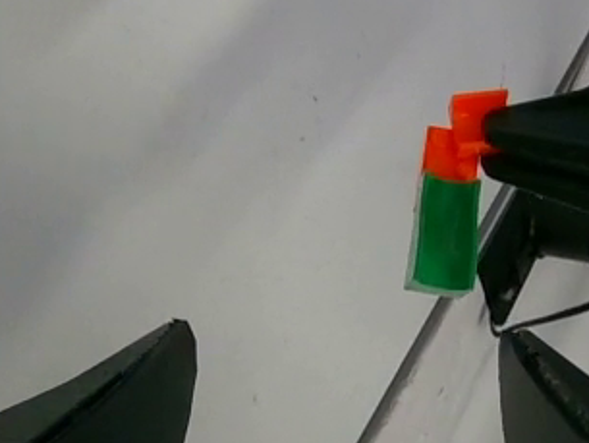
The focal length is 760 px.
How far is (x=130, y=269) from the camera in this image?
0.321m

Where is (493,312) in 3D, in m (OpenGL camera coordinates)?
(0.163, -0.074, -0.605)

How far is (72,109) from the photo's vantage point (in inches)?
11.40

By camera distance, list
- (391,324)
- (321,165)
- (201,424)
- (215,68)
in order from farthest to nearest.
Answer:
(391,324) > (321,165) > (201,424) > (215,68)

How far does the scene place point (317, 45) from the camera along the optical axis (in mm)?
395

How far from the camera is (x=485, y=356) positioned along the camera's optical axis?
621 mm

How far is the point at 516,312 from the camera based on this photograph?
672mm

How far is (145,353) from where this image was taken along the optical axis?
129mm

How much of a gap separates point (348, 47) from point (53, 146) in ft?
0.615

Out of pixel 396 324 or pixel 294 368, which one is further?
pixel 396 324

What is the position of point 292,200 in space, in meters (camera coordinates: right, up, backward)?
(0.000, 0.011, -0.397)

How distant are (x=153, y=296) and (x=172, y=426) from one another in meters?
0.190

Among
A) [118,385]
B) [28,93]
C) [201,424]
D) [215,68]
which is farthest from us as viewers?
[201,424]

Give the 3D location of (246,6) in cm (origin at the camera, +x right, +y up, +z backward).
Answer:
(-2.1, 9.7, -35.1)

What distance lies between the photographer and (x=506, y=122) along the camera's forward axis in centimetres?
20.0

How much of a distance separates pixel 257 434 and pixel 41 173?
19.0 centimetres

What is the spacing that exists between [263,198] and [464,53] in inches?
8.73

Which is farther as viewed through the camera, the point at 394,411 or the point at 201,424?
the point at 394,411

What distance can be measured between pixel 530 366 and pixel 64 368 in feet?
0.723

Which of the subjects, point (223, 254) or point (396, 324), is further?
point (396, 324)

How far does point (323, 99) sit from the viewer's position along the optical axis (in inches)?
15.95

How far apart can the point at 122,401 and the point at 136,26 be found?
21.9 cm

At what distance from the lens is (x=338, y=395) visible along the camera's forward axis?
458 millimetres
